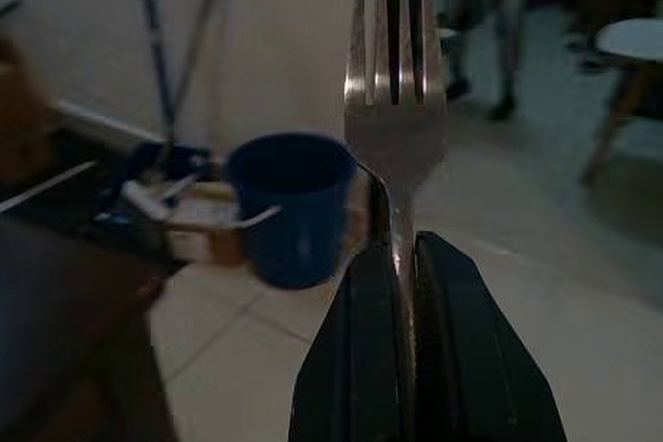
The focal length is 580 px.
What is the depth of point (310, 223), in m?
1.104
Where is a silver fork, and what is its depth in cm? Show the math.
Pixel: (396, 141)
Opposite edges: (352, 151), (444, 151)
Span in the image = 444 - 352 = 92 px
True span ≈ 1.9 cm
Distance = focal length * true span / span in the image = 580 * 1.9 / 92 = 12.0 cm
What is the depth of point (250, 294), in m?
1.197
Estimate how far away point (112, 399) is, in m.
0.334
